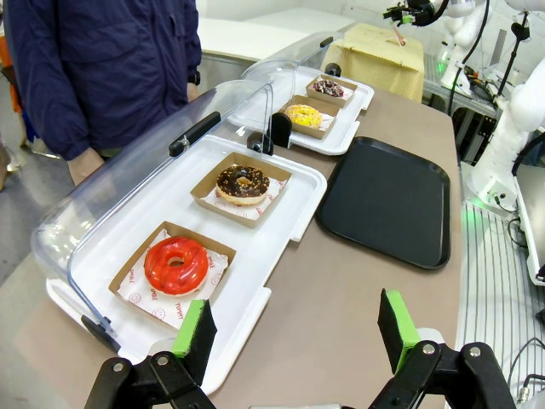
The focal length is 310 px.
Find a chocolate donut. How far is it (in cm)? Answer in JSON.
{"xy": [243, 185], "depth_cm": 53.3}
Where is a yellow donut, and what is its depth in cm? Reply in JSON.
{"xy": [303, 115], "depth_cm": 73.8}
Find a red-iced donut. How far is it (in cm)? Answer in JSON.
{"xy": [171, 277], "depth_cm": 39.1}
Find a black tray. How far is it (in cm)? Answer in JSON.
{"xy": [387, 199], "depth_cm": 59.9}
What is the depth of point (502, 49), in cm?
185.0
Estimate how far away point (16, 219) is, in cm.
136.0
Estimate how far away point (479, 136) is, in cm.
184.6
